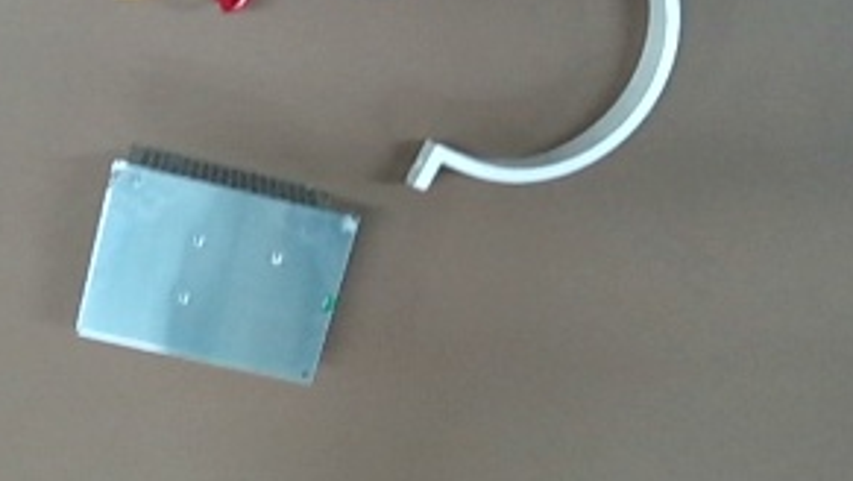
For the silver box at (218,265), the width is 5 inches.
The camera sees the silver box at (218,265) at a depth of 23 inches.
